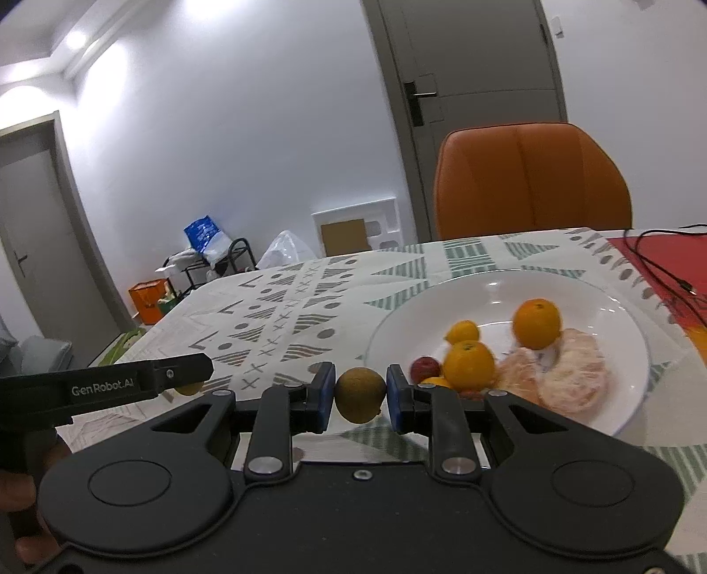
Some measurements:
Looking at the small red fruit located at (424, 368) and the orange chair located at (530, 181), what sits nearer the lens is the small red fruit.
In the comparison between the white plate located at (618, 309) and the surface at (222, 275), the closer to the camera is the white plate located at (618, 309).
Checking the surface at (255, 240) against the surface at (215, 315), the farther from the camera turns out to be the surface at (255, 240).
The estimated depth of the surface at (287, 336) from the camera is 347 mm.
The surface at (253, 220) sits 1871 mm from the camera.
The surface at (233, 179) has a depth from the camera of 1763 mm.
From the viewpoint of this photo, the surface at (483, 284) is 291 mm away.
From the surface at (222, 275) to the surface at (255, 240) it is 300 mm.
